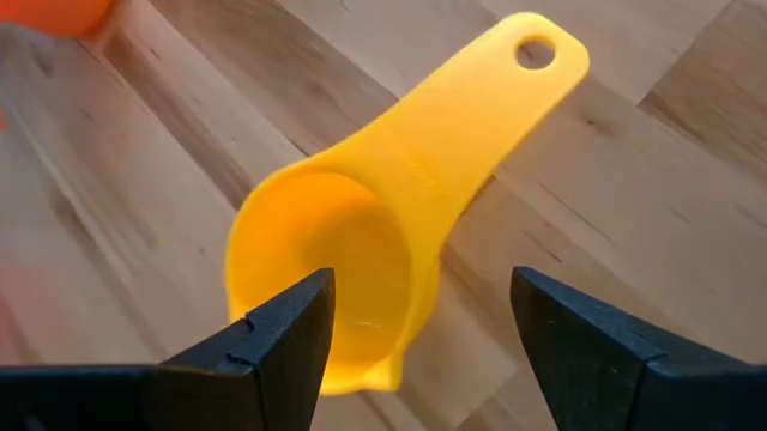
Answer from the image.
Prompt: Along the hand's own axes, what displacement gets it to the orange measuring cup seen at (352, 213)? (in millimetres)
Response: Left: 25 mm; up: 4 mm; forward: 46 mm.

